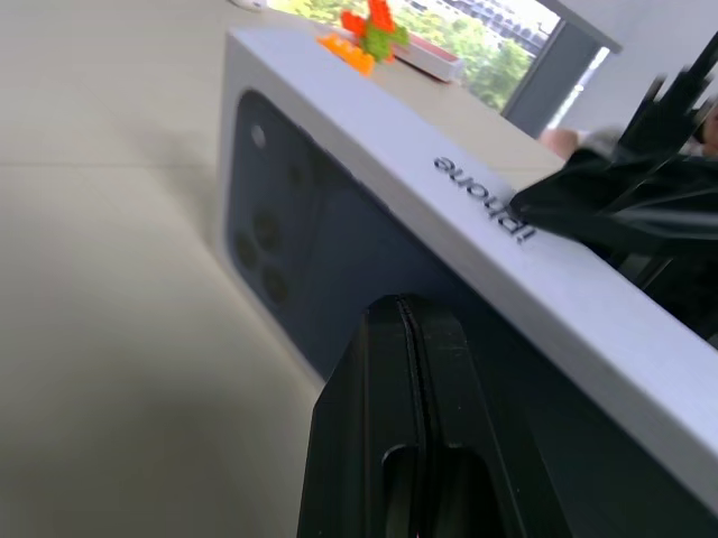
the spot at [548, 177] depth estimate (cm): 11.1
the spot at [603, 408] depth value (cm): 8.1
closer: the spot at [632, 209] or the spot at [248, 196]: spot at [632, 209]
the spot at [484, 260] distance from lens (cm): 9.0
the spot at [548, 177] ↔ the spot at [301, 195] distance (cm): 6.6
